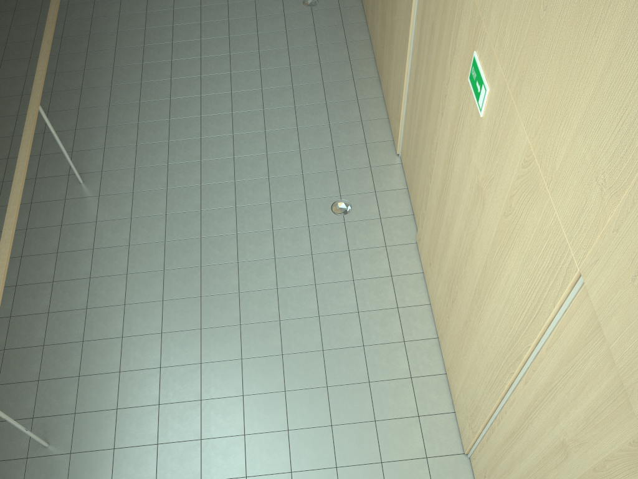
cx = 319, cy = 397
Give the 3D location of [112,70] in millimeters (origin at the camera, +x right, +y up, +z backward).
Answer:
(-2267, 3589, -5809)

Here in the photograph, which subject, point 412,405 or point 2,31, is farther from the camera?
point 2,31

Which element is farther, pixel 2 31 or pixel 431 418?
pixel 2 31

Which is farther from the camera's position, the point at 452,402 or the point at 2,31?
the point at 2,31

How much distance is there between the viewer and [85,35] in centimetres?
611

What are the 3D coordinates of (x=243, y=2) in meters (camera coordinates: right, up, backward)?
(-0.89, 4.66, -6.25)

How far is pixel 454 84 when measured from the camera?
3107 mm

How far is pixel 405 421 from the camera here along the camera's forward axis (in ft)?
12.8

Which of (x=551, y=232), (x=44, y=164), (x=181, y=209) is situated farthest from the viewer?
(x=44, y=164)

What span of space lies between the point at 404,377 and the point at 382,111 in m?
3.02

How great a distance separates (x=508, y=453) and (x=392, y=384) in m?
1.25

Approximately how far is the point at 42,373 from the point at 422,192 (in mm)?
3389

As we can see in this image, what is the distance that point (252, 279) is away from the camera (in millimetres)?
4510

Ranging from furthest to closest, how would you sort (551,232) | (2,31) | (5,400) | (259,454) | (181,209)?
(2,31), (181,209), (5,400), (259,454), (551,232)

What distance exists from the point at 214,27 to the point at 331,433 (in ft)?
16.9

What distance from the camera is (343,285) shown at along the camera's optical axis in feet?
14.6

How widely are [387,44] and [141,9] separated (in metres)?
3.33

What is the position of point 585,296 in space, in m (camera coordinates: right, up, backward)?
(0.98, 0.37, -1.95)

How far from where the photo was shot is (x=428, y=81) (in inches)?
149

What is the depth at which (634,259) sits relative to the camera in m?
1.59

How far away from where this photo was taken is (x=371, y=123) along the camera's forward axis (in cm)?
527

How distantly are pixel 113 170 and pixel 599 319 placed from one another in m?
4.86

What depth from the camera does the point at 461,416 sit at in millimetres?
3738
